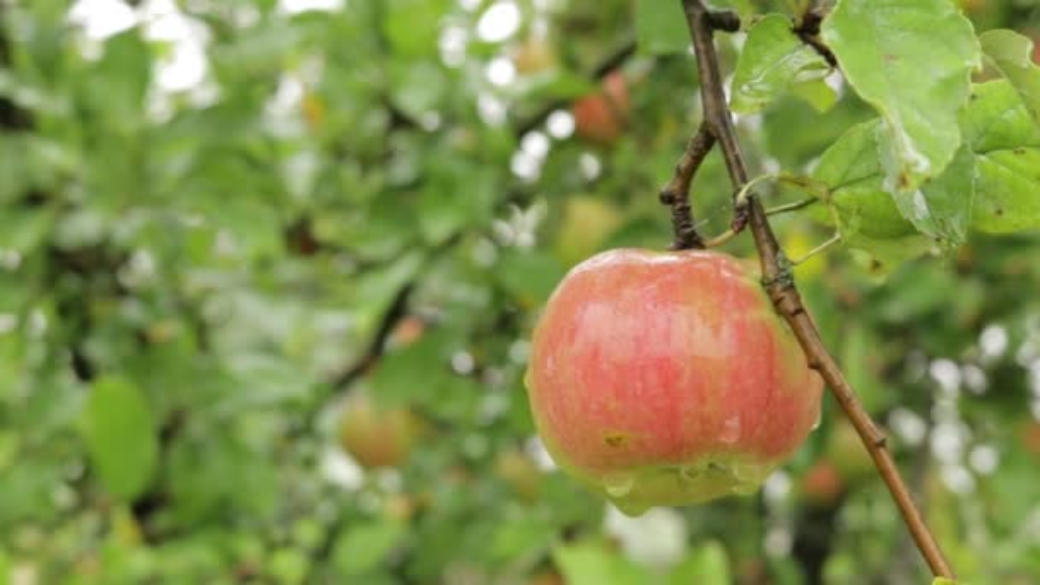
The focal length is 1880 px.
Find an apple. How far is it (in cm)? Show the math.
Location: (669, 378)
Endpoints: (532, 341), (816, 419)
Span in pixels = √((816 − 532)² + (419 − 341)²) = 295 px
Physical span ≈ 7.4 cm
Depth = focal length × physical span / span in pixels = 1880 × 7.4 / 295 = 47.2 cm
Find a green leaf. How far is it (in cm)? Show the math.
Location: (888, 206)
Endpoints: (818, 166), (969, 219)
Span in pixels = √((969 − 818)² + (219 − 166)²) = 160 px
Physical span ≈ 3.9 cm
Depth = focal length × physical span / span in pixels = 1880 × 3.9 / 160 = 45.8 cm
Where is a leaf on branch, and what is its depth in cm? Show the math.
Location: (866, 199)
Endpoints: (842, 135), (892, 264)
Span in pixels = √((892 − 842)² + (264 − 135)²) = 138 px
Physical span ≈ 3.4 cm
Depth = focal length × physical span / span in pixels = 1880 × 3.4 / 138 = 46.3 cm
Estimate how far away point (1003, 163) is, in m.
0.47
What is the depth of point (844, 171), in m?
0.47
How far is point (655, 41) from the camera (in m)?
0.61
